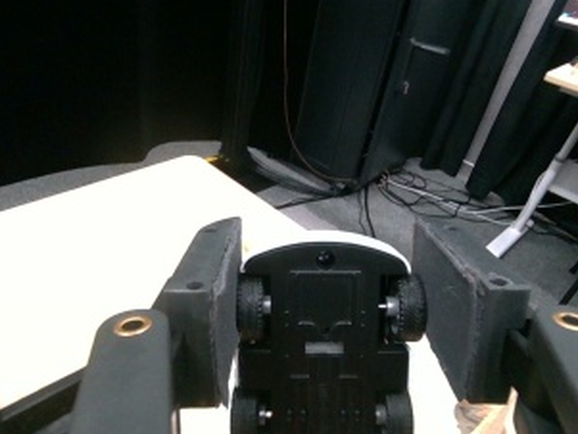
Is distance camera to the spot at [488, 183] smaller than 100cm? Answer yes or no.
No.
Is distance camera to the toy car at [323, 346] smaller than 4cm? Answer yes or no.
No.
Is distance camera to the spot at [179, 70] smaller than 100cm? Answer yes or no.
No.
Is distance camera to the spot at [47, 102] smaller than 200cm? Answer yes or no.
Yes.
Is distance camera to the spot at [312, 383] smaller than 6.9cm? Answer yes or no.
No.
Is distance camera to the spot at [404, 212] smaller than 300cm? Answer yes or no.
Yes.
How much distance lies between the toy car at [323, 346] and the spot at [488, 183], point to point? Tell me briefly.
About 209cm.
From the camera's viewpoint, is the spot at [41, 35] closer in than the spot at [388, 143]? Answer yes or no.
Yes.
